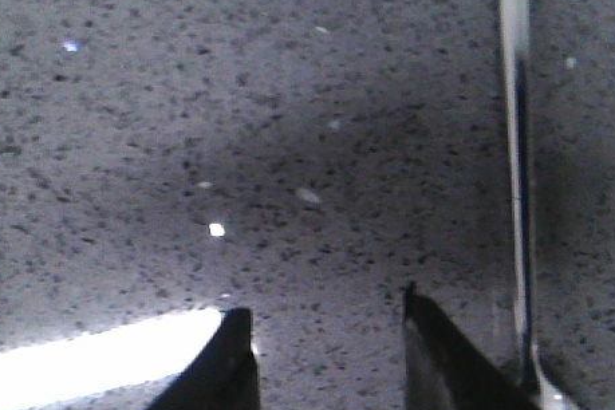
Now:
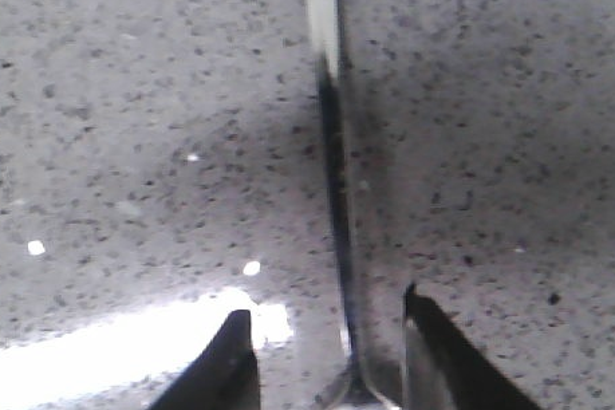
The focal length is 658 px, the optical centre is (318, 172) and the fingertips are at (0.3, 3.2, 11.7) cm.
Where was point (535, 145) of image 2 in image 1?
out of view
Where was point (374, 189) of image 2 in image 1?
[543, 189]
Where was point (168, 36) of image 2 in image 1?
[360, 32]
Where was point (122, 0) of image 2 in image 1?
out of view
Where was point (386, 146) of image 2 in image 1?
[558, 148]
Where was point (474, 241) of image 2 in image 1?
out of view
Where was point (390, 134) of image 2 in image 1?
[562, 137]
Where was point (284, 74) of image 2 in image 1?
[467, 74]
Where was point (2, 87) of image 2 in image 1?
[196, 73]
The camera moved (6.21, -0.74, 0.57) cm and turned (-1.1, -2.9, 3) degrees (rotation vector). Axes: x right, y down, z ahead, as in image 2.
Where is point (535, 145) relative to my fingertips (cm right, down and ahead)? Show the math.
Same point in image 1: out of view, so can't triangulate
Estimated depth ≈ 19.0 cm
Right of the camera = (x − centre x) × depth / focal length = (535 − 318) × 19.0 / 658 = 6.3 cm
Down from the camera = (y − centre y) × depth / focal length = (145 − 172) × 19.0 / 658 = -0.8 cm
Offset = (right, down, depth) − fingertips = (6.3, -0.8, 19.0) − (0.3, 3.2, 11.7) = (6.0, -4.0, 7.3) cm
If I closed now, would that point be between the fingertips? no
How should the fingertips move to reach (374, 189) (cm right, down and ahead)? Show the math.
Same point in image 1: (543, 189)
Lens distortion: small
Without the rotation = (543, 189) rotated by (1.1, 2.9, -3) degrees = (581, 164)
Parallax in x = 581 − 374 = 207 px
Pixels from centre = 581 − 318 = 263 px
Depth = (focal length × move right − pixels from centre × move ahead) / parallax = (658 × 6.21 − 263 × 0.57) / 207 = (4086.18 − 149.91) / 207 = 3936.27 / 207 = 19.0 cm
Right of the camera = (x − centre x) × depth / focal length = (374 − 318) × 19.0 / 658 = 1.6 cm
Down from the camera = (y − centre y) × depth / focal length = (189 − 172) × 19.0 / 658 = 0.5 cm
Offset = (right, down, depth) − fingertips = (1.6, 0.5, 19.0) − (0.3, 3.2, 11.7) = (1.3, -2.7, 7.3) cm
If I closed now, would that point be between the fingertips? no
